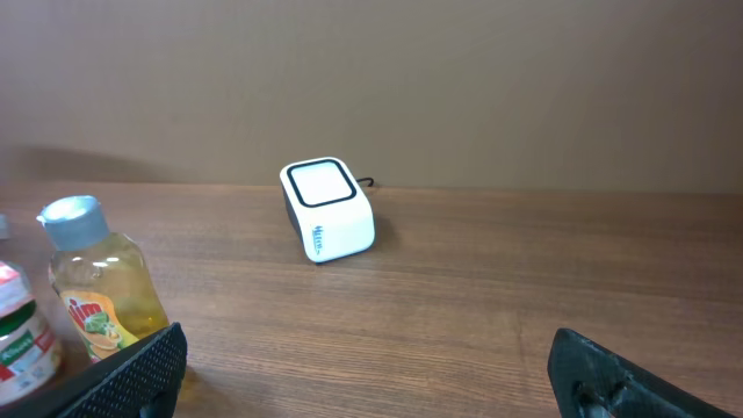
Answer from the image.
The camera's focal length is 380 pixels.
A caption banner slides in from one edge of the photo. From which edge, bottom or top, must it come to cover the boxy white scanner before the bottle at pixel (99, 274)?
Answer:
top
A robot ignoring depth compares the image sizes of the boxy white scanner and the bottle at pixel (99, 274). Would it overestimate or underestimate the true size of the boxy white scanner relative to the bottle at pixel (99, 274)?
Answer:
underestimate
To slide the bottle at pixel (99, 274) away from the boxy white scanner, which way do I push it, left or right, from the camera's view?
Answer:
left
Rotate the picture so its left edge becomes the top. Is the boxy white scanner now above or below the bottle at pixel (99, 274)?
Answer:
below
